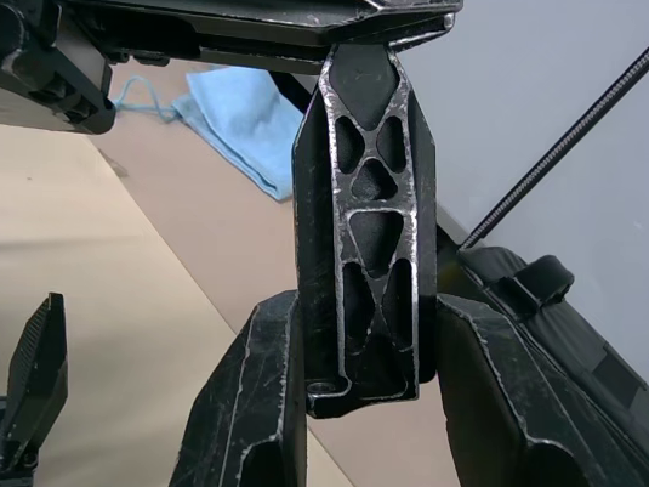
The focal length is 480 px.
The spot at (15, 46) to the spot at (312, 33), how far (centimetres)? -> 5.4 cm
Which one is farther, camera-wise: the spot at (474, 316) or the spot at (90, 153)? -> the spot at (90, 153)
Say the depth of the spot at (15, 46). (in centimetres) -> 8.1 cm
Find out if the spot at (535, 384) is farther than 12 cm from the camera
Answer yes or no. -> no
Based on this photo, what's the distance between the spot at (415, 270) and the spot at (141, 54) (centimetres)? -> 7.8 cm
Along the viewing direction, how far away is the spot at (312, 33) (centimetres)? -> 9.8 cm
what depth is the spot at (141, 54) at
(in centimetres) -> 10.8 cm
